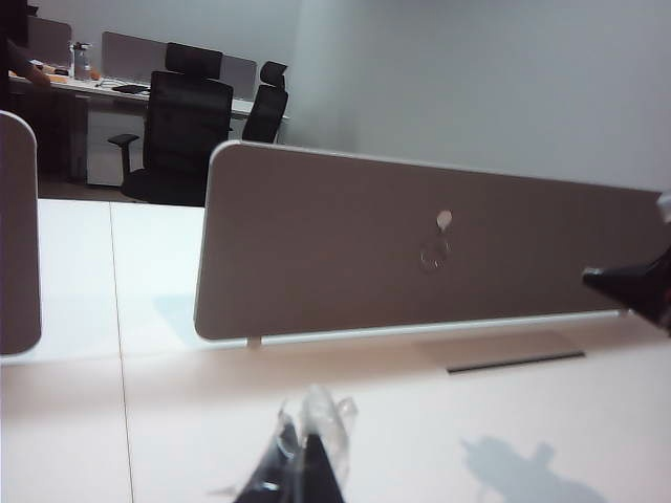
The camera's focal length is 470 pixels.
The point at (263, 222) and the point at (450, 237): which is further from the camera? the point at (450, 237)
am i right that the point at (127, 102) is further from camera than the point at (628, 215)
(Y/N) Y
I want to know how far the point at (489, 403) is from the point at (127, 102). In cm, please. 313.1 cm
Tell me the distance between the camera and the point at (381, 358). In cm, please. 84.2 cm
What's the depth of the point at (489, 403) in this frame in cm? 78.2 cm
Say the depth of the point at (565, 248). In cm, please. 100.6 cm
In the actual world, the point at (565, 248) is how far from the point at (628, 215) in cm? 17.4 cm
